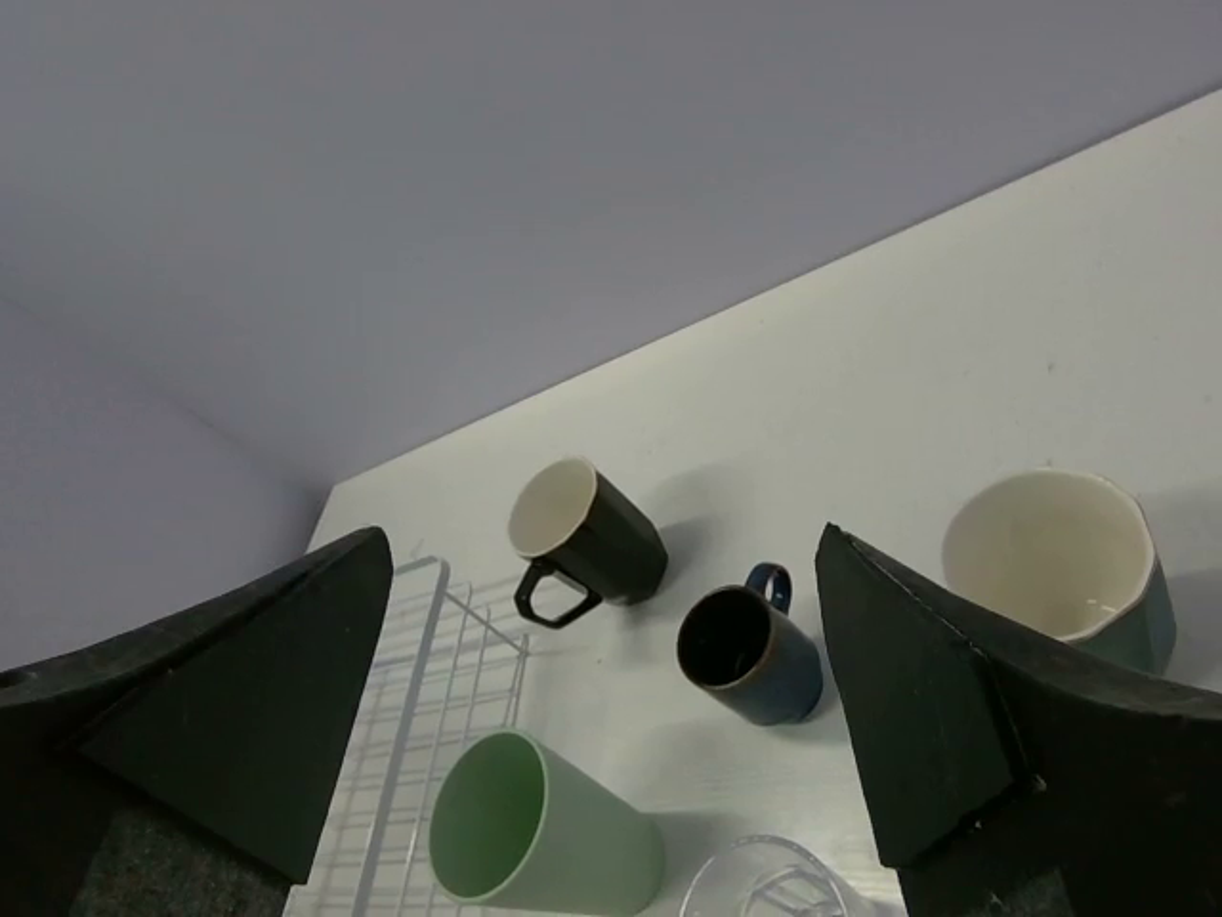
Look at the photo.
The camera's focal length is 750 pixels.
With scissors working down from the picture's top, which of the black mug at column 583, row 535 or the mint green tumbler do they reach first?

The black mug.

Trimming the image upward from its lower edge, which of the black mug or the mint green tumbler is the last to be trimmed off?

The black mug.

